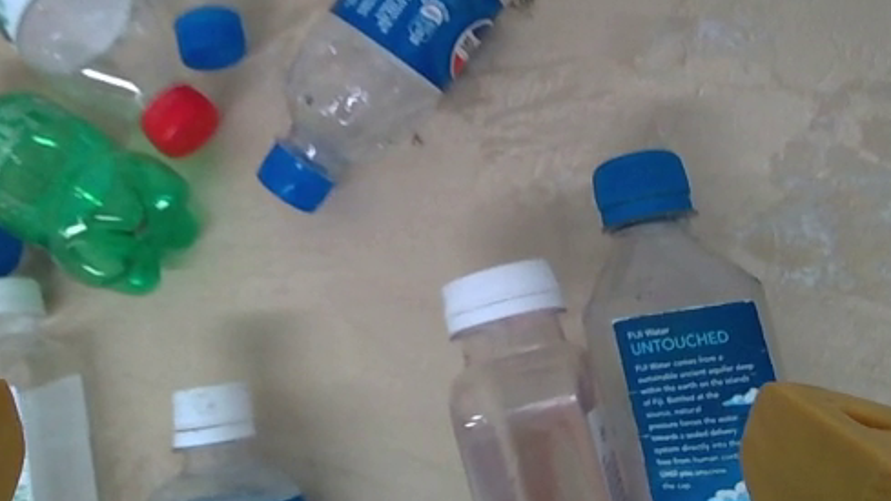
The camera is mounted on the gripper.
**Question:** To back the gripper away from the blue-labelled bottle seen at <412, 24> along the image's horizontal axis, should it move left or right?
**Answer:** left

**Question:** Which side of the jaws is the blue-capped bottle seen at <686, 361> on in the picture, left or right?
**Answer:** right

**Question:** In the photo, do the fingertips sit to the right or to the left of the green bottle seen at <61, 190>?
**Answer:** right

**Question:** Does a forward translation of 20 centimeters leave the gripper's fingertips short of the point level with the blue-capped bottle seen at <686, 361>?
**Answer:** no

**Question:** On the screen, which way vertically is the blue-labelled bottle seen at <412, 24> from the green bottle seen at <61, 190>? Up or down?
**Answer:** up

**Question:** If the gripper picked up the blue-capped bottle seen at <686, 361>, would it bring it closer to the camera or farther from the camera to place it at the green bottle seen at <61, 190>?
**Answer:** farther

